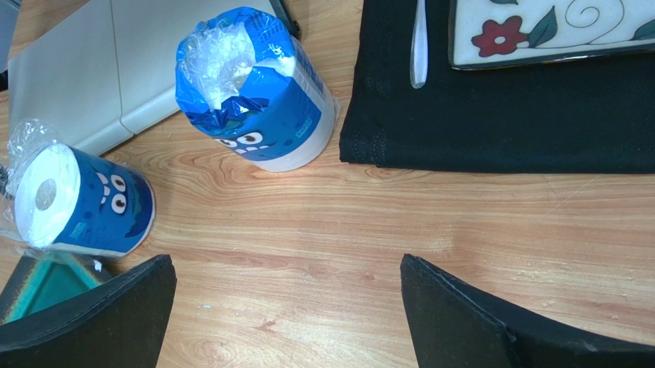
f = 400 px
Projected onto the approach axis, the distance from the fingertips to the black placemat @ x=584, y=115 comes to 16.2 centimeters.
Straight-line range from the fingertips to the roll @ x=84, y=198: 31.6 centimeters.
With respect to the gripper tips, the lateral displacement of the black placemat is 22.0 centimeters right.
